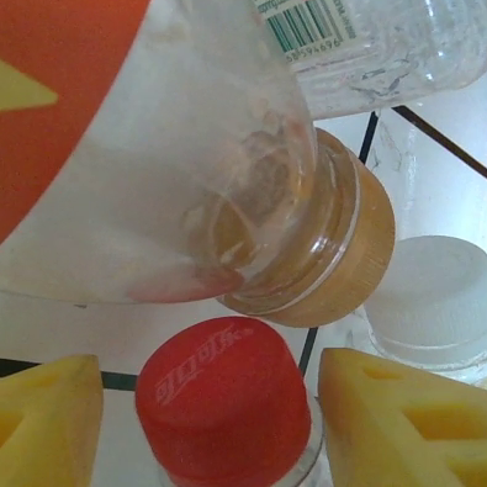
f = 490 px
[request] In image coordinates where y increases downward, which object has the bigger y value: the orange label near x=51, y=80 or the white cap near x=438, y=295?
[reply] the white cap
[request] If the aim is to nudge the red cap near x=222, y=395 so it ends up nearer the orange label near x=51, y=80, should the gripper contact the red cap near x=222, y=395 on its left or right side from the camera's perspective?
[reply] right
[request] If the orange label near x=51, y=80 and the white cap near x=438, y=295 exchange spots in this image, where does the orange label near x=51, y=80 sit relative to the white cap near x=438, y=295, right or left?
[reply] right
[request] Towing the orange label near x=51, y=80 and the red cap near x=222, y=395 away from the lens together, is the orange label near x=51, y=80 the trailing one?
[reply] yes
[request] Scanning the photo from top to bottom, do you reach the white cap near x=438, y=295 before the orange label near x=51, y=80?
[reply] no
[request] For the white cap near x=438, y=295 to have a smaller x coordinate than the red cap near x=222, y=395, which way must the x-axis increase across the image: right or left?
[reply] left
